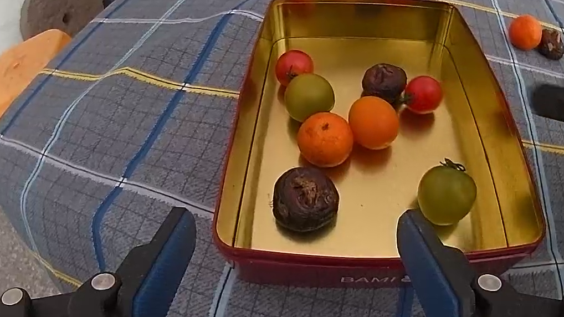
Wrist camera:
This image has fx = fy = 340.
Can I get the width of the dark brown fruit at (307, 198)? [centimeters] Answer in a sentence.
To grasp the dark brown fruit at (307, 198), the gripper must open about 3.9 cm.
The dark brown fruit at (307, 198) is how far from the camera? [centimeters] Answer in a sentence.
The z-distance from the camera to the dark brown fruit at (307, 198) is 18.7 cm.
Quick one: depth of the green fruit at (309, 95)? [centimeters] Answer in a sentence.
Along the camera's viewing axis, the green fruit at (309, 95) is 23.7 cm out.
